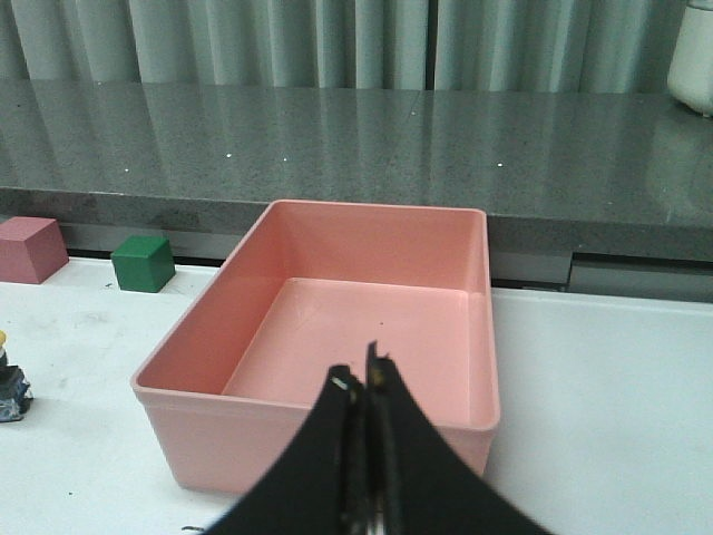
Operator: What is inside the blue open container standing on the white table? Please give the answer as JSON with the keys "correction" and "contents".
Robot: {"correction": "The open container is pink, not blue.", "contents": "It appears to be empty."}
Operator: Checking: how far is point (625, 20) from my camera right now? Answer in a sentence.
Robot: The camera is 105.9 cm from point (625, 20).
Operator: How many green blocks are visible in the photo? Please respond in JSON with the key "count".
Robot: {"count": 1}
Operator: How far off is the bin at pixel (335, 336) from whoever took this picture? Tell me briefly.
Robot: Roughly 56.0 cm from the viewpoint.
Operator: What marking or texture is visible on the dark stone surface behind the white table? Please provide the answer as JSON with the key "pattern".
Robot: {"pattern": "speckled"}
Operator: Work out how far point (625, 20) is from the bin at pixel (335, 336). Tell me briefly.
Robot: roughly 90.6 cm
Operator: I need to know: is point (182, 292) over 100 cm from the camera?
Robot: no
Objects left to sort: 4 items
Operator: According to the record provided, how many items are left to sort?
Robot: There are 4 items left to sort.
